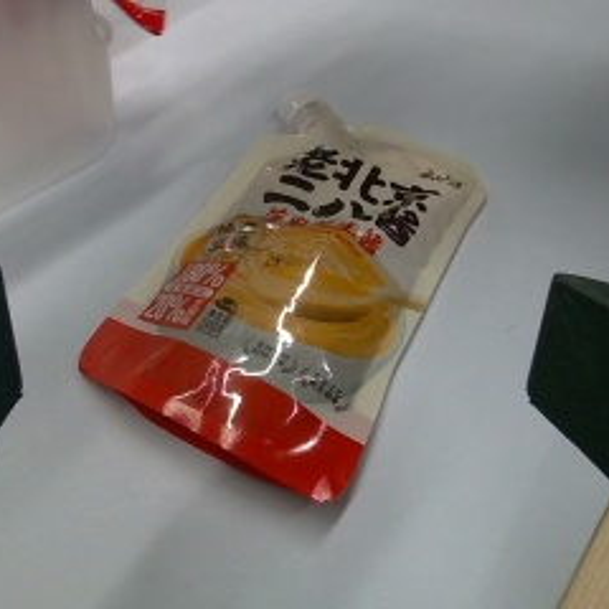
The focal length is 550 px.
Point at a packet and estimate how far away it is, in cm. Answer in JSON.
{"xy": [252, 338], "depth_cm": 16.1}
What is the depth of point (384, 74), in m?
0.287
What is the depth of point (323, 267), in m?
0.177
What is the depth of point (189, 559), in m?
0.144
